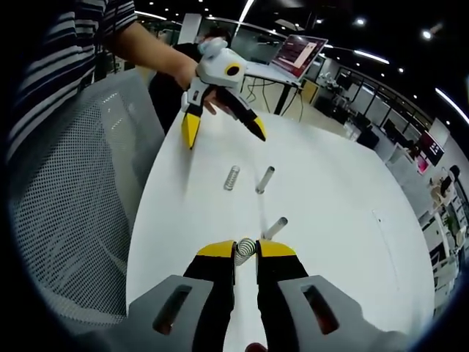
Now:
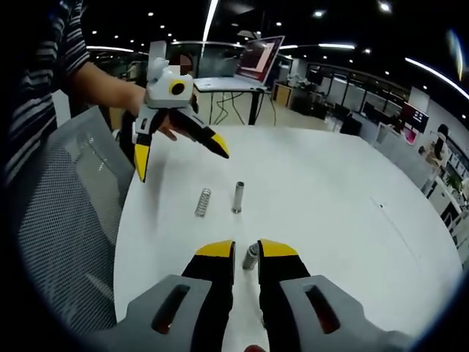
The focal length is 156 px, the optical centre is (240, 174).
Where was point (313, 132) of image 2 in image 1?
[334, 135]
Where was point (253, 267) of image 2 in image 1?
hidden
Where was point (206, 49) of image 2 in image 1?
[240, 29]
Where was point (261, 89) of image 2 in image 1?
[295, 84]
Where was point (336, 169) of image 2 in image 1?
[349, 175]
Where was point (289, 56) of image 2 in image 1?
[323, 55]
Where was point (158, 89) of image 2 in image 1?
[215, 67]
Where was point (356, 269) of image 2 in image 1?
[349, 267]
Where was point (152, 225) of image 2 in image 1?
[181, 190]
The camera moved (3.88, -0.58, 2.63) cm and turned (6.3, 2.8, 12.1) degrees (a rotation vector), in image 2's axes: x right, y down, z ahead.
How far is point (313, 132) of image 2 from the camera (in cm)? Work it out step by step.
Same point in image 1: (334, 135)
Lens distortion: too large to triangulate
Depth by eye ≈ 66.3 cm
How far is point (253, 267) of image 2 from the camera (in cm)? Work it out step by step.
Same point in image 1: hidden, so can't triangulate
Depth by eye ≈ 17.1 cm
